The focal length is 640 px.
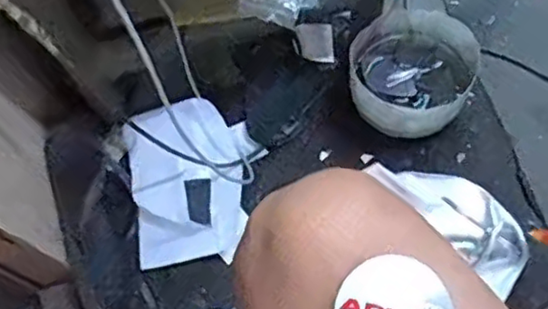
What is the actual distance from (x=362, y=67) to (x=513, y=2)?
0.270 metres

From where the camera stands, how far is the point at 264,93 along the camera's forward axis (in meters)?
0.844

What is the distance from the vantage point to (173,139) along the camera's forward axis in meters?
0.827

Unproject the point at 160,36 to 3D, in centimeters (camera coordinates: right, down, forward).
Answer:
(-13.4, -14.1, 78.1)

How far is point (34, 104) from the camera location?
0.772 m

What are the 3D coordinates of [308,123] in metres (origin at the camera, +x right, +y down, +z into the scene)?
(0.046, -0.040, 0.845)

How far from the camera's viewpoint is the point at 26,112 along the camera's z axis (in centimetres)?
74.9

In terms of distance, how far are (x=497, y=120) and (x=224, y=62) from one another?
36.6 centimetres

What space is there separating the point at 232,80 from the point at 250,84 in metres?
0.025

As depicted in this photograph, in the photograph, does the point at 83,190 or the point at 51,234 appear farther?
the point at 83,190

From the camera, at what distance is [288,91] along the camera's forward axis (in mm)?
851

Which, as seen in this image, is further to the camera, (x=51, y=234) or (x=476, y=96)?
(x=476, y=96)

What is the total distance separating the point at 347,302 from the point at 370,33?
56.2 centimetres

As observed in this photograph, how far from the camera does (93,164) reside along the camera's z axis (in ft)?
2.661

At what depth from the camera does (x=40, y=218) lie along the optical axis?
697 mm

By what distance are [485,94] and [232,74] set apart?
1.098ft

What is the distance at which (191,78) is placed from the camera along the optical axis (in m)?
0.804

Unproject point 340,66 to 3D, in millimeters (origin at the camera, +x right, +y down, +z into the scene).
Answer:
(90, -120, 873)

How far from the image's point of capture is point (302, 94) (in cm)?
85.3

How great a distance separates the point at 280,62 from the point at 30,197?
0.353m

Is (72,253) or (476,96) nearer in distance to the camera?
(72,253)
